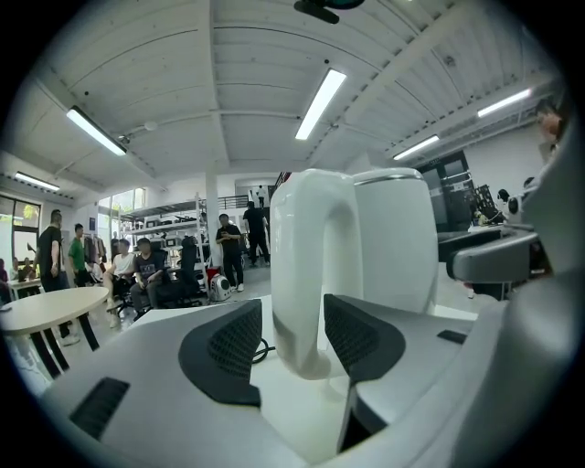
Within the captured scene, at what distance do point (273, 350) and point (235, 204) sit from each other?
630.9 centimetres

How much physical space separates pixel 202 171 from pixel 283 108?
83.38 inches

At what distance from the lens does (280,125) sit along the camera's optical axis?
194.0 centimetres

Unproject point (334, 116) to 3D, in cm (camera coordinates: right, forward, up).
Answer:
(67.6, 177.8, 191.6)

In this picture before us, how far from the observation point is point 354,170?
10.786ft

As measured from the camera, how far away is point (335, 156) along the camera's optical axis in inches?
121.85

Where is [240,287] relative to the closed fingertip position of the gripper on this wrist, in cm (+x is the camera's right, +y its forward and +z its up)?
(-100.6, 234.8, -98.3)

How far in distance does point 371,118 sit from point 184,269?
3741 mm

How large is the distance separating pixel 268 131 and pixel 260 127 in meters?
0.169

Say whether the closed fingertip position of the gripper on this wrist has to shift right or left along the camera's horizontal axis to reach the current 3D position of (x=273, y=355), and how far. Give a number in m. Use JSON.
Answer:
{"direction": "left", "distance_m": 0.042}

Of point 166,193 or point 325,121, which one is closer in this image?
point 325,121

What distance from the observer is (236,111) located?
132.3cm

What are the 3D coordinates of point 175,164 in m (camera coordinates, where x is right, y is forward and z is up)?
(-2.484, 2.210, 1.494)

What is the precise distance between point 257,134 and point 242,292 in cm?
289.0

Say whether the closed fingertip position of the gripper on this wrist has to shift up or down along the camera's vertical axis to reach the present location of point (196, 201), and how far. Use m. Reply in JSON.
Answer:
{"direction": "up", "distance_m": 0.619}

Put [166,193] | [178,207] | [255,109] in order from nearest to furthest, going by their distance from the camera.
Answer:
1. [255,109]
2. [178,207]
3. [166,193]

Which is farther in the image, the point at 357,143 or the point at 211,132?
the point at 357,143

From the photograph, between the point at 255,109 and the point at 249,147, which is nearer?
the point at 255,109

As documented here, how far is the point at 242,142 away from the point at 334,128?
163.7 cm

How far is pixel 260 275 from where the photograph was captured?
318.9cm

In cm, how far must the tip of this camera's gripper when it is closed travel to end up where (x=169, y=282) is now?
224.1

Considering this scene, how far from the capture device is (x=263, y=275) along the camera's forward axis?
318.0 centimetres

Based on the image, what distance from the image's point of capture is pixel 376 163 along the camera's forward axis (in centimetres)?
284.6

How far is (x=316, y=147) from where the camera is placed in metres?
2.678

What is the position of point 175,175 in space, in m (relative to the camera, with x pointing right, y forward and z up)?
(-2.630, 2.374, 1.323)

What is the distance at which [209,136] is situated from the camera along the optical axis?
1820mm

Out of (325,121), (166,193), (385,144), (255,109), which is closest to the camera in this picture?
(255,109)
